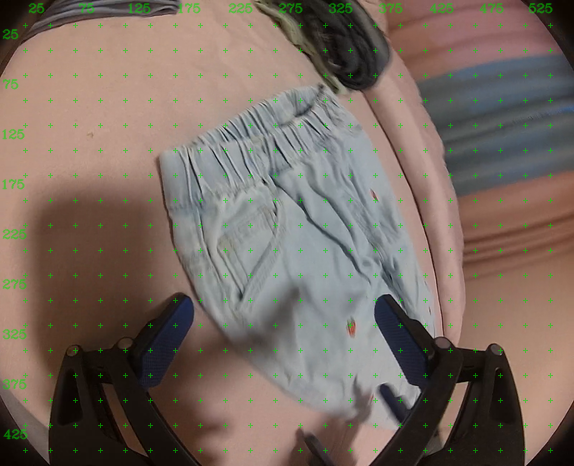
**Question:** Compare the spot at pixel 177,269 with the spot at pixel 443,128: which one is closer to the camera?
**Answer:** The spot at pixel 177,269.

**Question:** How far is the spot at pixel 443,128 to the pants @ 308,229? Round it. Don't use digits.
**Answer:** Forty-eight inches.

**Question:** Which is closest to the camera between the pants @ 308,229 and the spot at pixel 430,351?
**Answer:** The spot at pixel 430,351.

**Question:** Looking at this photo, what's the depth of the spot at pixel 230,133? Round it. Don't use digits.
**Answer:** Five inches.

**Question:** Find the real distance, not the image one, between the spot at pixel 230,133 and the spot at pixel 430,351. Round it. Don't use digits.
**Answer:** Six inches.

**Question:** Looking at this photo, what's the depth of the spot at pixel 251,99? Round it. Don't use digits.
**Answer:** Six inches.

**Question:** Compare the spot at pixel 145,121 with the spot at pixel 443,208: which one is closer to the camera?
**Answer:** The spot at pixel 145,121.

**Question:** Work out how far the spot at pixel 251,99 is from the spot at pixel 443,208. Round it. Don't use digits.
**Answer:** Twenty inches.

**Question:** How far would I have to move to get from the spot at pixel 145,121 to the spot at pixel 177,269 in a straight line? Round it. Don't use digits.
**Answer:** Three inches.

